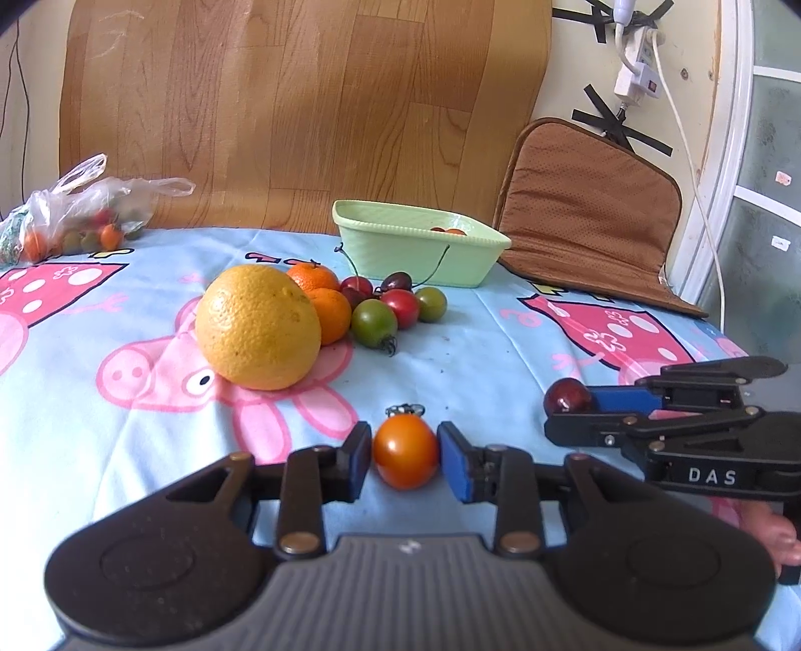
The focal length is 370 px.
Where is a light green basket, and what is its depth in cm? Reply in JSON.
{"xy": [421, 251], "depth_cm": 32.6}
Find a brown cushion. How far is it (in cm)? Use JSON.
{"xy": [591, 216], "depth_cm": 53.3}
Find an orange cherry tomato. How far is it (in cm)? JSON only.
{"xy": [406, 451], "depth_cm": 13.3}
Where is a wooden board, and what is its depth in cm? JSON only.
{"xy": [301, 100], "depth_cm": 40.3}
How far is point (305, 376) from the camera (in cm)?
20.1
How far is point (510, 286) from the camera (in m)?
0.394
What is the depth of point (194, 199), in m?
0.447
